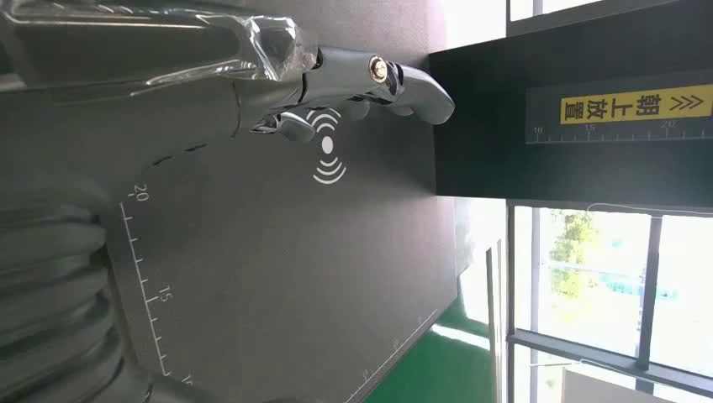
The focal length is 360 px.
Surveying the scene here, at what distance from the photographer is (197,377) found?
19.6 cm

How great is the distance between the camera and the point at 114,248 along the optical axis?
6.43 inches
